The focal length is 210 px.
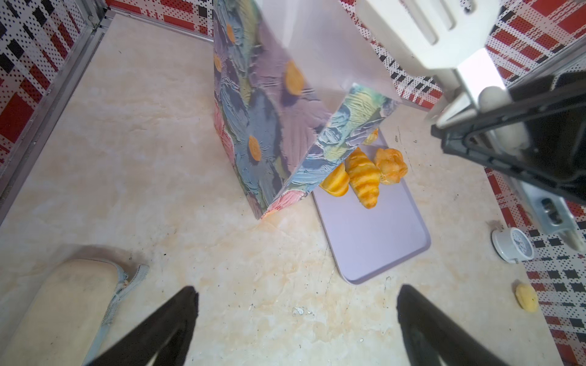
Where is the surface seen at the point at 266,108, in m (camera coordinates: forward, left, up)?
(0.216, 0.032, 0.071)

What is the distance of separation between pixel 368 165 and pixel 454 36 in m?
0.349

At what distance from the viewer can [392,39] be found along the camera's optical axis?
138 millimetres

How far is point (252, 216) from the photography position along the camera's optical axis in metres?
0.384

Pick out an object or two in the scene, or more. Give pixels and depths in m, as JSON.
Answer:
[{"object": "beige shoe", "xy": [59, 310], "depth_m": 0.227}, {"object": "flowered paper bag", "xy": [269, 127], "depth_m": 0.228}]

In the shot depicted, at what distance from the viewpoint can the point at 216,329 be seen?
0.995 ft

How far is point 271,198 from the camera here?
0.289 m

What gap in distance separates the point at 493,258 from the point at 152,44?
0.982 metres

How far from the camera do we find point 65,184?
0.308 meters

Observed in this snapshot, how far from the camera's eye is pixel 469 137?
0.141 meters

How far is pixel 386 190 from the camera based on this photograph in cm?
51.7

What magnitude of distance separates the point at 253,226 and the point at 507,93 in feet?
1.154

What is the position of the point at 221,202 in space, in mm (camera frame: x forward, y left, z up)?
(373, 139, -38)

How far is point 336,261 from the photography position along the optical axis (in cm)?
39.7

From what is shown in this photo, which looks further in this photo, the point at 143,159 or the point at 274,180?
the point at 143,159

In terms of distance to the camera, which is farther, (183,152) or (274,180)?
(183,152)

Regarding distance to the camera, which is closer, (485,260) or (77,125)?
(77,125)

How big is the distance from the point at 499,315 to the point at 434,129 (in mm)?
595
